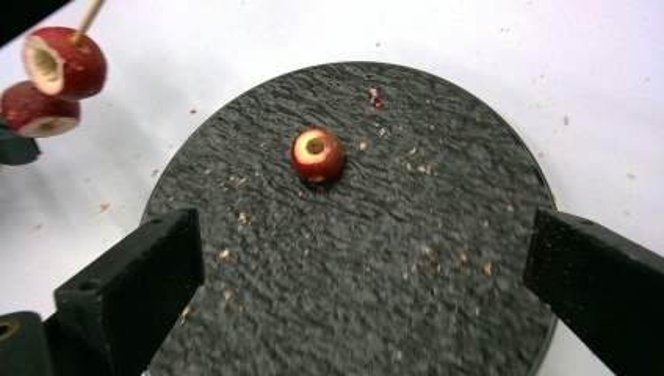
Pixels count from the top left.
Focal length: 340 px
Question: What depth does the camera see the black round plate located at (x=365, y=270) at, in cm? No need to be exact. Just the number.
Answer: 17

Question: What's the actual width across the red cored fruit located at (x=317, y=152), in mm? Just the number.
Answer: 28

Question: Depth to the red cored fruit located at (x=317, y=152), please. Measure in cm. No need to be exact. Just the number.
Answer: 18

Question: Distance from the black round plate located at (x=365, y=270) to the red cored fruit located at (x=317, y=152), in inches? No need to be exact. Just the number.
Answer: 3

